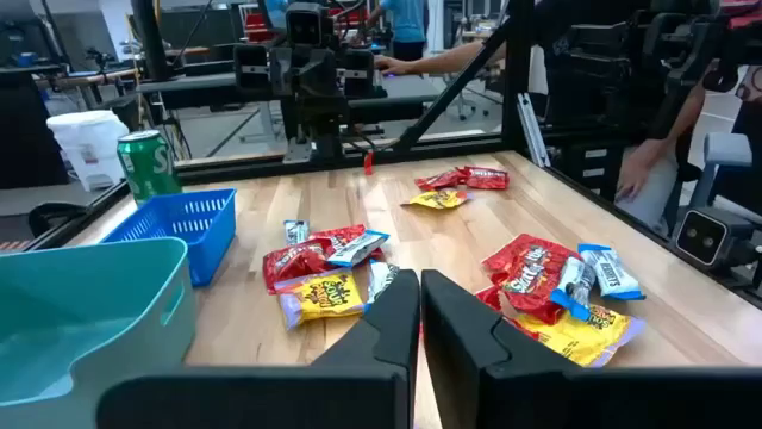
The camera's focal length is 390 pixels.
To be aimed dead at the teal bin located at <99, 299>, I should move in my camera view down.
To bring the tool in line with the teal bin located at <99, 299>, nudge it left.
